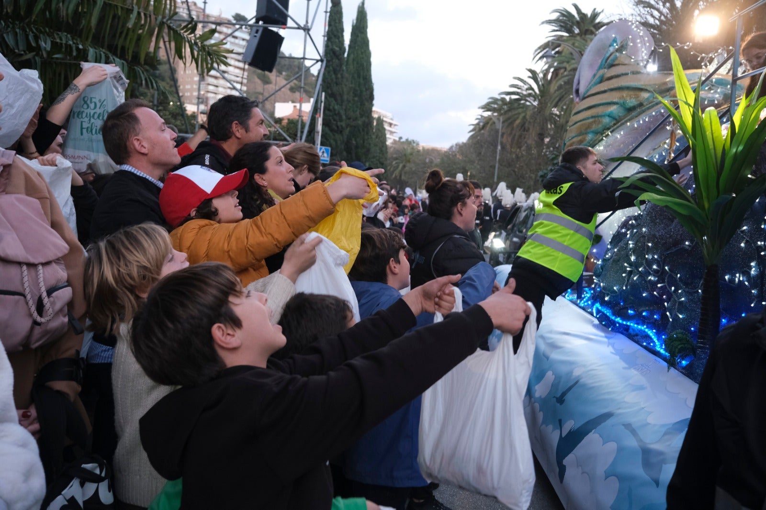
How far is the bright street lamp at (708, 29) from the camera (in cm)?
445.7
